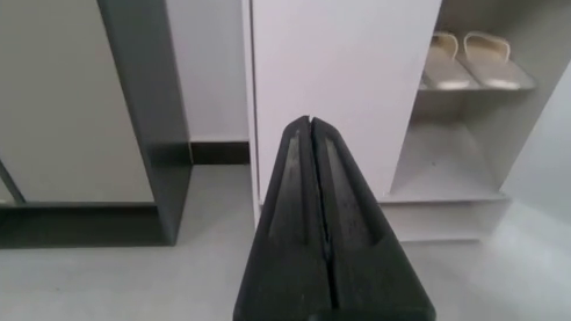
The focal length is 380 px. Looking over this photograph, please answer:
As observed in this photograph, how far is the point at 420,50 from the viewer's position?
17.81 inches

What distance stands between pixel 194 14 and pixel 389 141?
39.1 centimetres

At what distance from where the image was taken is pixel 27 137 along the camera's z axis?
1.681 feet

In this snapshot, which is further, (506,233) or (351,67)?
(506,233)

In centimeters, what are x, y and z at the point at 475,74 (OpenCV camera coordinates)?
(27.6, -12.5, 55.1)

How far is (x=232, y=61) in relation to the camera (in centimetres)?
69.5

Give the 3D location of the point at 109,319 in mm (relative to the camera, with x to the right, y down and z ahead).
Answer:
(-274, 247, 589)

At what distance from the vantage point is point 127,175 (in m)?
0.566

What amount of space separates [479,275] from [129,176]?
0.605 m

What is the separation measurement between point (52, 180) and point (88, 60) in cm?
22.2

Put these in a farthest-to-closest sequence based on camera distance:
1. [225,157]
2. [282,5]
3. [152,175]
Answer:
[225,157]
[152,175]
[282,5]

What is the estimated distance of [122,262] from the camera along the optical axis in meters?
0.656

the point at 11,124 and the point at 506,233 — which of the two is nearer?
the point at 11,124

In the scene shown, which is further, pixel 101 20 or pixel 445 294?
pixel 445 294

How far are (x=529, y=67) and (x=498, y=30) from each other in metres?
0.111

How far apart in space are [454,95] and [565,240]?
1.100 feet

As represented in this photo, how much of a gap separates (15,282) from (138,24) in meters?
0.476

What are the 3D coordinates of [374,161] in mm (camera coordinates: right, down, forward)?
(132, 2, 568)

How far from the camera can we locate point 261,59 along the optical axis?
0.465 metres

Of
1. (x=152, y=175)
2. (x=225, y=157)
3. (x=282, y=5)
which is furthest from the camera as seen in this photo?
(x=225, y=157)

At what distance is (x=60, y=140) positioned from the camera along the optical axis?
518 millimetres

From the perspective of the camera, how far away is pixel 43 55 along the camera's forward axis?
0.439 m

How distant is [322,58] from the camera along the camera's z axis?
1.507 feet
